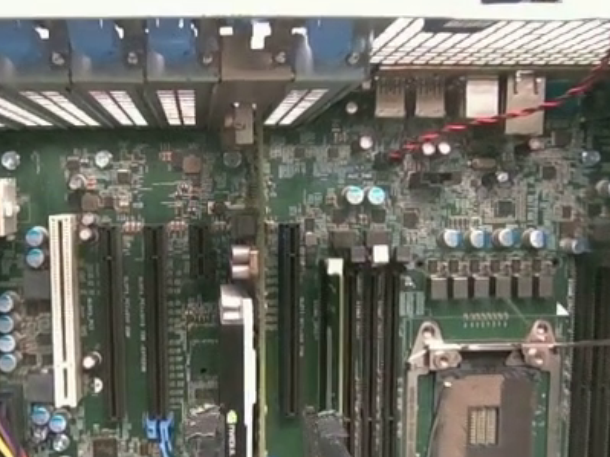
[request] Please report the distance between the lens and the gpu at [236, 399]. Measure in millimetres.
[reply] About 204 mm.
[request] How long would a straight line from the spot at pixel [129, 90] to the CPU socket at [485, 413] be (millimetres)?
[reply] About 229 mm.
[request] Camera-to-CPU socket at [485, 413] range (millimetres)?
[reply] About 301 mm.
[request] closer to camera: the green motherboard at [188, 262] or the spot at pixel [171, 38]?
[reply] The spot at pixel [171, 38].
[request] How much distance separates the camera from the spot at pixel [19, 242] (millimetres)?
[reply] About 261 mm.
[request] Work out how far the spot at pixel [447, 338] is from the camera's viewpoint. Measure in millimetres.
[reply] About 297 mm.
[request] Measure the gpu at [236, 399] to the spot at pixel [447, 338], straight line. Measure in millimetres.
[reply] About 131 mm.
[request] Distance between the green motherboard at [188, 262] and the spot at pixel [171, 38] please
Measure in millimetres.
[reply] About 139 mm.
